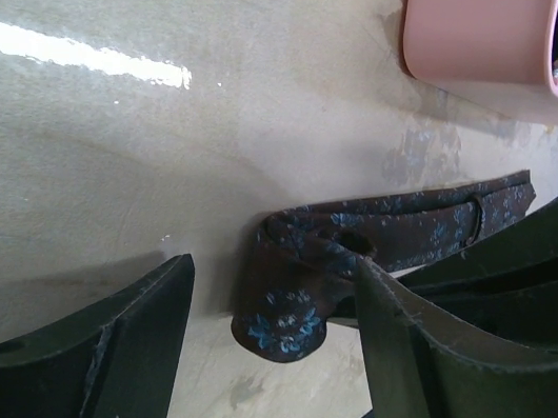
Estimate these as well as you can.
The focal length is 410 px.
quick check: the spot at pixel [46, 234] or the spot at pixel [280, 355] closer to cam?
spot at pixel [46, 234]
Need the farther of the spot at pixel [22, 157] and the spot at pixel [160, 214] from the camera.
spot at pixel [160, 214]
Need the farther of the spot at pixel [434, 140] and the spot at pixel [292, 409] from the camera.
spot at pixel [434, 140]
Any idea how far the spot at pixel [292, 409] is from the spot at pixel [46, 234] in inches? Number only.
6.7
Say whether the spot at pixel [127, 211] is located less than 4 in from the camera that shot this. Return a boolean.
false
